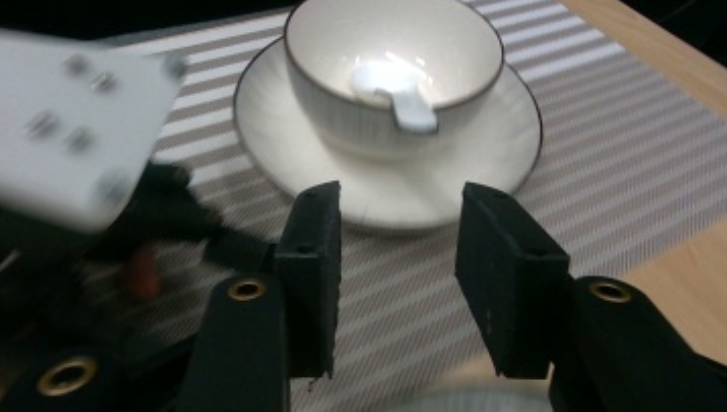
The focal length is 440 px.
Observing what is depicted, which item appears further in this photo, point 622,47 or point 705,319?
point 622,47

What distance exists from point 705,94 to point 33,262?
43.4 cm

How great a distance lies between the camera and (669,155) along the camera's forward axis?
0.976ft

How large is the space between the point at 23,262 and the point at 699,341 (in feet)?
0.921

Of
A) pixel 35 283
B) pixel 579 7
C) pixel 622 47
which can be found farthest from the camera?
pixel 579 7

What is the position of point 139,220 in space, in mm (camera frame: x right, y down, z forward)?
(-83, 5, 162)

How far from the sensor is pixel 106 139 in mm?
98

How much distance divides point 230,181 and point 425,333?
137mm

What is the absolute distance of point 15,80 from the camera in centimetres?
9.1

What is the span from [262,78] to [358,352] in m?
0.176

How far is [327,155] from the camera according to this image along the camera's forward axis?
262 millimetres

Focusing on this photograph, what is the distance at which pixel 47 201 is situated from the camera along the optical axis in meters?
0.083

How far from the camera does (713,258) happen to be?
0.816 feet

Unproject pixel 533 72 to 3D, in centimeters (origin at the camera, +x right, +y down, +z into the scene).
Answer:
(13.2, -10.4, 34.3)

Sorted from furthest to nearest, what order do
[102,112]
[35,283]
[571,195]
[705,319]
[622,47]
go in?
[622,47] → [571,195] → [705,319] → [35,283] → [102,112]

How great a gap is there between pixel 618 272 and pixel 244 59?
0.280 meters

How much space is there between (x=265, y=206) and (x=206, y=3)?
3.535 ft

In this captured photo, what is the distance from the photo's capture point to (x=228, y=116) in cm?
28.6

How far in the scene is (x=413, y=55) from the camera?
26.7cm

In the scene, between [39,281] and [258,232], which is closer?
[39,281]

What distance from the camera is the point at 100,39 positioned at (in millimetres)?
1074

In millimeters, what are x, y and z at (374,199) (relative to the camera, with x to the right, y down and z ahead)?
(6, -3, 244)
